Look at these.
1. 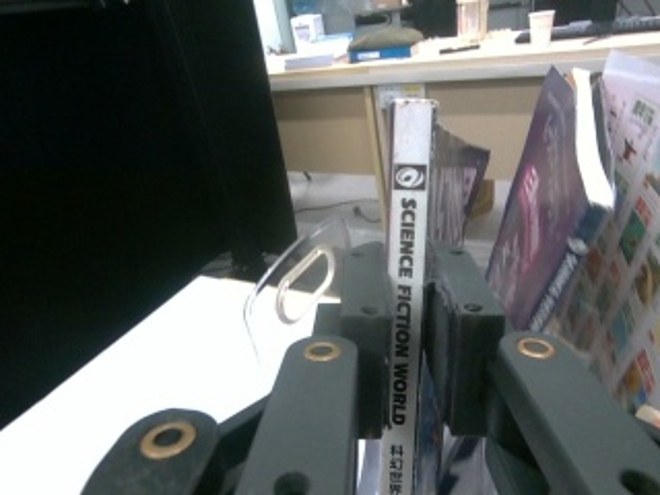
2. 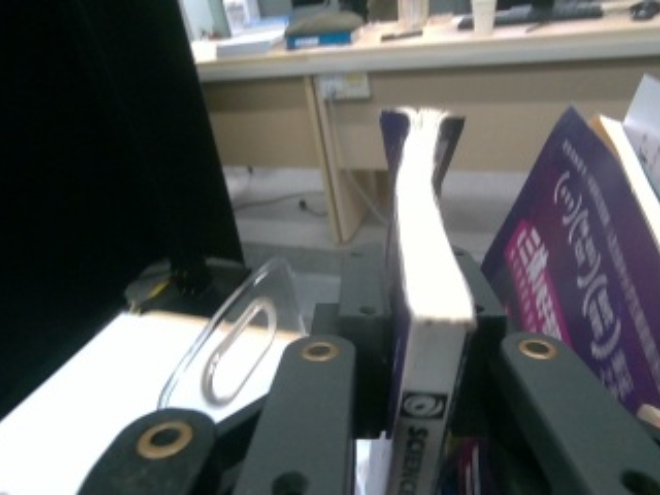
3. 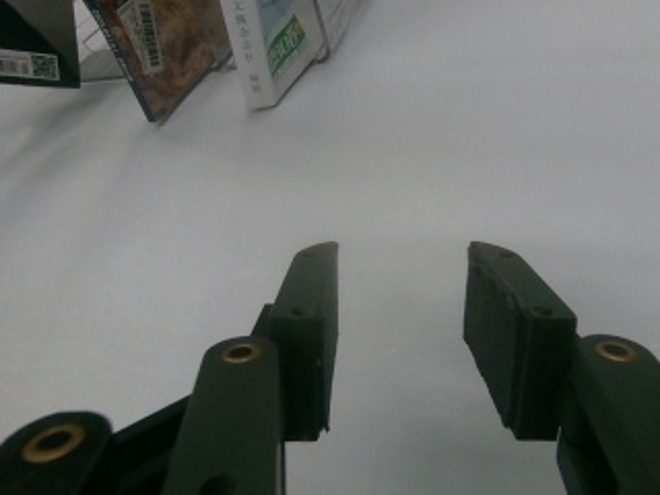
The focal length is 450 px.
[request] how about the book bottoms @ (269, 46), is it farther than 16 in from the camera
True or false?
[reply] false
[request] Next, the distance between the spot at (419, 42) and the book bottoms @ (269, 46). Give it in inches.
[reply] Looks like 3.6 in.
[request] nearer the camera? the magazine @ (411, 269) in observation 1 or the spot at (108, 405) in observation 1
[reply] That would be the magazine @ (411, 269) in observation 1.
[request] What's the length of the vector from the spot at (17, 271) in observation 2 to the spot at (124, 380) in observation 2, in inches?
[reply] Straight line: 39.5 in.
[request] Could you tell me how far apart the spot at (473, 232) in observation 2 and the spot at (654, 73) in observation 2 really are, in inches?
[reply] Looks like 32.3 in.
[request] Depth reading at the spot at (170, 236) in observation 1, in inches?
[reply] 62.9 in.
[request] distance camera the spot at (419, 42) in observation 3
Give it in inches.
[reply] About 10.5 in.
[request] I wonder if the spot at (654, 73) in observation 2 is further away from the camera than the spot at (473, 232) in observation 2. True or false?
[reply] false
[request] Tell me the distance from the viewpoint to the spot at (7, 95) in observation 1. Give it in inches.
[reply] I'd say 43.7 in.
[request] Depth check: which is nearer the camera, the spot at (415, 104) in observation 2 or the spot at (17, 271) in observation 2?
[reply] The spot at (17, 271) in observation 2.
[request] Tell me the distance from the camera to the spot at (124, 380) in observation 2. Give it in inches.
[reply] Roughly 18.1 in from the viewpoint.
